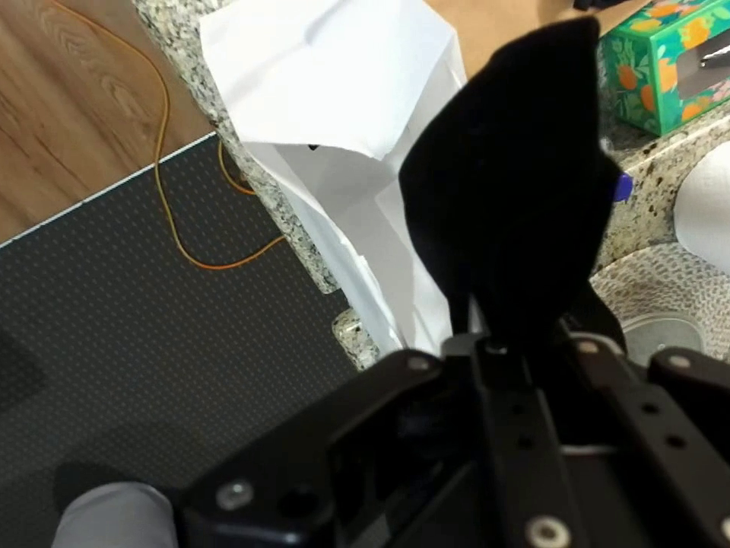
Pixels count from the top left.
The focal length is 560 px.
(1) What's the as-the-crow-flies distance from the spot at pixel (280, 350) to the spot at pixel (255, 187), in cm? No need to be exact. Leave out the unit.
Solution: 117
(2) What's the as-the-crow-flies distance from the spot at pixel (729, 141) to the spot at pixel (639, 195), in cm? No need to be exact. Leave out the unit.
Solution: 12
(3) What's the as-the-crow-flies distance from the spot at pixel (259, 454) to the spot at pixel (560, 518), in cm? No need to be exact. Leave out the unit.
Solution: 5
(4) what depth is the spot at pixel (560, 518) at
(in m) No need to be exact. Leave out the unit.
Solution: 0.07
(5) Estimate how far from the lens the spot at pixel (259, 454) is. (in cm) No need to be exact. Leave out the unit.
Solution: 10
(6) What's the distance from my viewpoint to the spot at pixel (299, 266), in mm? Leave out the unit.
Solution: 1621
